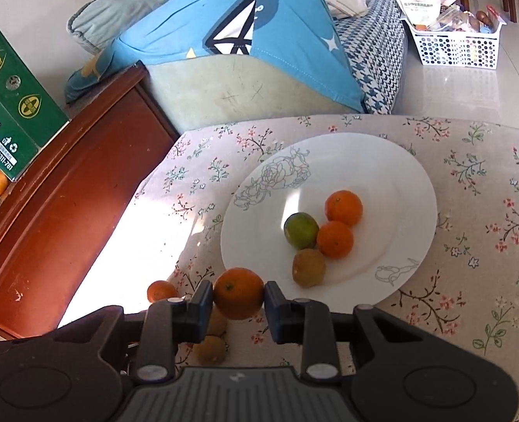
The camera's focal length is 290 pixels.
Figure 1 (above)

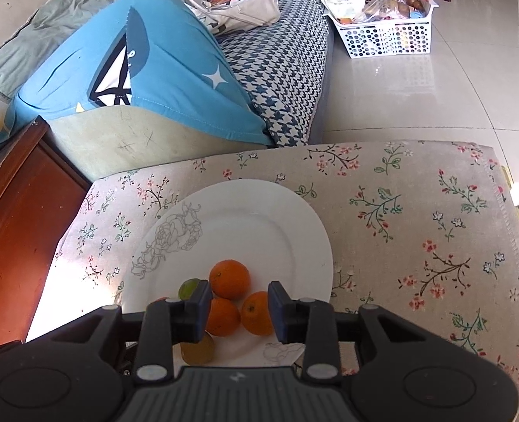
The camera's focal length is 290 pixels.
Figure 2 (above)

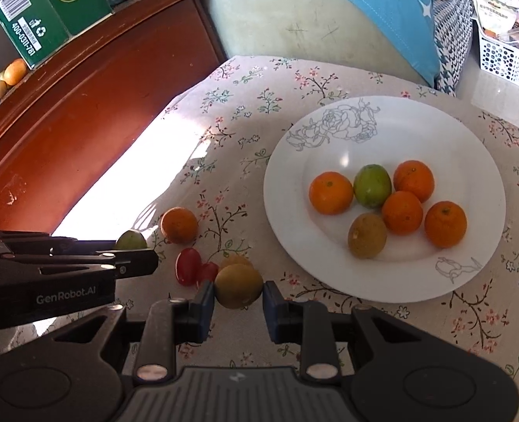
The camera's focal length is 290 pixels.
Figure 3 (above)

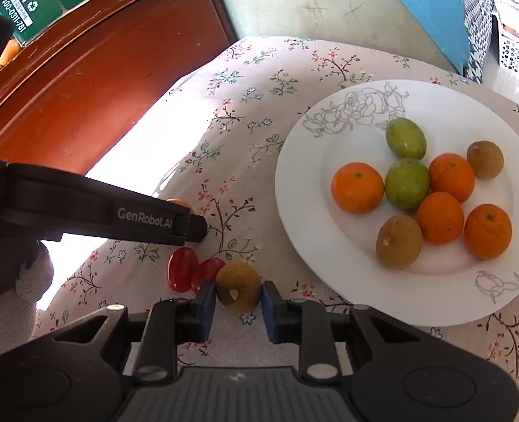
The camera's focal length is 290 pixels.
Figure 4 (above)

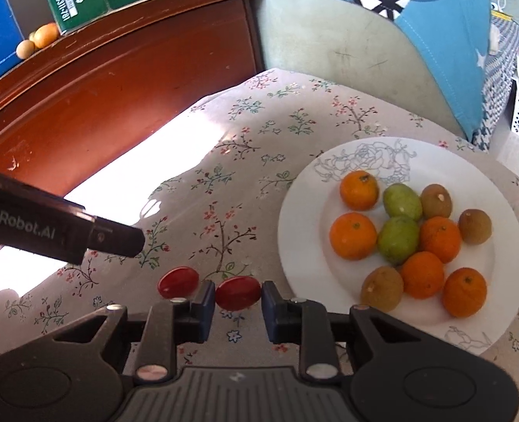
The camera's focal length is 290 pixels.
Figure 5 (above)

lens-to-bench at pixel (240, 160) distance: 29 cm
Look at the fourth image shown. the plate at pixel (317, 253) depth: 16 cm
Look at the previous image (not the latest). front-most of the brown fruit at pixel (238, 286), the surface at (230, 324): the brown fruit at pixel (238, 286)
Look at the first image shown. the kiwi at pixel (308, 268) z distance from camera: 21 cm
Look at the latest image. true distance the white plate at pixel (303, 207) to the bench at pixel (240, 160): 10 cm
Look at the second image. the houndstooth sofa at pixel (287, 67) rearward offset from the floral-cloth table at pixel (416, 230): 28 cm
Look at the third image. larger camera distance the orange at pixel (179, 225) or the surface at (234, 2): the surface at (234, 2)
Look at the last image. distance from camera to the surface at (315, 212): 22 cm
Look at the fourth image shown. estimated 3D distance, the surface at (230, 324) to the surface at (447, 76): 29 cm
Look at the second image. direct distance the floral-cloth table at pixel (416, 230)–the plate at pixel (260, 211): 14 cm
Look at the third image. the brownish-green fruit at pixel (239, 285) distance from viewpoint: 14 cm
